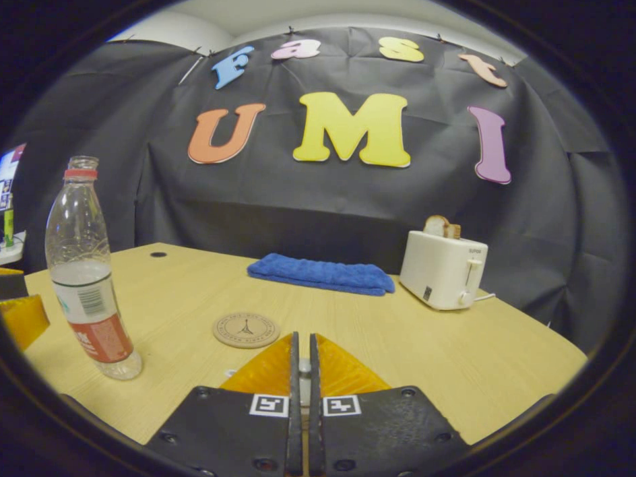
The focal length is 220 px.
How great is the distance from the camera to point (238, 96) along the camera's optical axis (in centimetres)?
66.8

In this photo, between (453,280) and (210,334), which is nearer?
(210,334)

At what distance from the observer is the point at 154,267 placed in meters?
0.43

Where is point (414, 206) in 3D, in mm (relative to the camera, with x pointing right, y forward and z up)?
(276, 565, 104)

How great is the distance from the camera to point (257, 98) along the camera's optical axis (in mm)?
654

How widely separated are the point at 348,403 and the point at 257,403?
3.7cm

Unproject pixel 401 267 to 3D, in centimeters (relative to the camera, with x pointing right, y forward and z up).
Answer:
(25.2, 61.1, -9.6)

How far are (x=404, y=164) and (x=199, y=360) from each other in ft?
2.20

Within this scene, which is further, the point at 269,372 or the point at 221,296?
the point at 221,296

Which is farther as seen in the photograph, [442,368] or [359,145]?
[359,145]

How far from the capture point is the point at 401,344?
255mm

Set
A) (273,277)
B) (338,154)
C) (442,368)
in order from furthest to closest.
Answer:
(338,154) → (273,277) → (442,368)

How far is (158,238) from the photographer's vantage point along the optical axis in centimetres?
75.2

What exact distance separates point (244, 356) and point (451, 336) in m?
0.31

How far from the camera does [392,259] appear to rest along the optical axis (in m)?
0.61

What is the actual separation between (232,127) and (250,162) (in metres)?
0.21

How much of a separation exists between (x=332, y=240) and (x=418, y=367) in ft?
1.55

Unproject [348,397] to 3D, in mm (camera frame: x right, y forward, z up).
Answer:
(14, 66, -75)

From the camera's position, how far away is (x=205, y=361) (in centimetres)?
17.6

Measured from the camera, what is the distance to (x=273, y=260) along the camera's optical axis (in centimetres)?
60.0

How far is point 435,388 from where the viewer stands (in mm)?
153

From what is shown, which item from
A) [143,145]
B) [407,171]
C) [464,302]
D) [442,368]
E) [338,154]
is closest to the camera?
[442,368]

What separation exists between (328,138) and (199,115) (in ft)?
2.03
